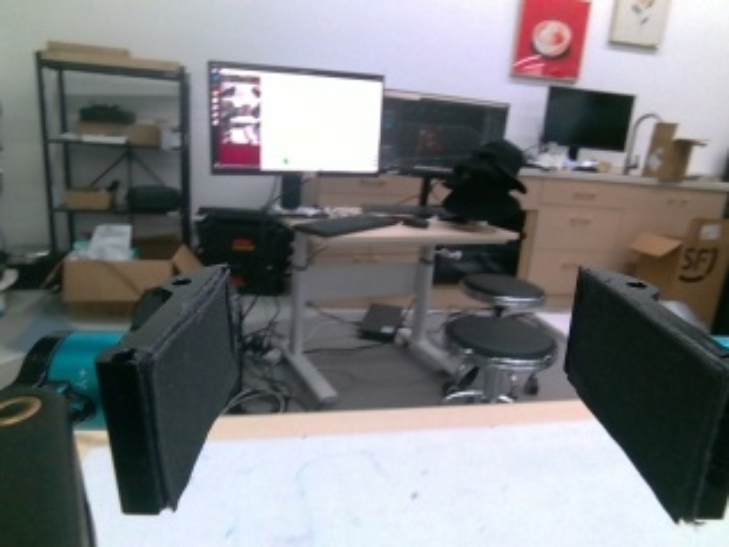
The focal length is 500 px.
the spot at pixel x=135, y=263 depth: 2.352 meters
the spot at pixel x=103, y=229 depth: 2.485 meters
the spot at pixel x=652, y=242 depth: 2.944 meters
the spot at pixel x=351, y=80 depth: 1.800 meters
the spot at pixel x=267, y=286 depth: 2.900 meters
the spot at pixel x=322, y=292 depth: 2.081 meters
